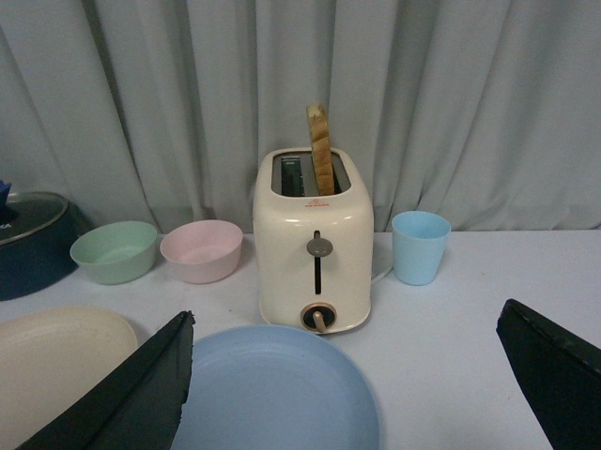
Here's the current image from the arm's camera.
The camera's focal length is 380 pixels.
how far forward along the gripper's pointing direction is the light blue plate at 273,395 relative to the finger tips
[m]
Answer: The light blue plate at 273,395 is 0.160 m ahead.
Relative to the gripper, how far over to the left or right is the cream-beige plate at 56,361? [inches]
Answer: 10.9 in left or so.
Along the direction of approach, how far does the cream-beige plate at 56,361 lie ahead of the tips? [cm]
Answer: 20.2 cm from the fingertips.
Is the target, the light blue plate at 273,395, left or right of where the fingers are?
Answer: From what I can see, left.
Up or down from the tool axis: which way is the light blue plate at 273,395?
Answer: Move the gripper down.
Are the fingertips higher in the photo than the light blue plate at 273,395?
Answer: Yes.
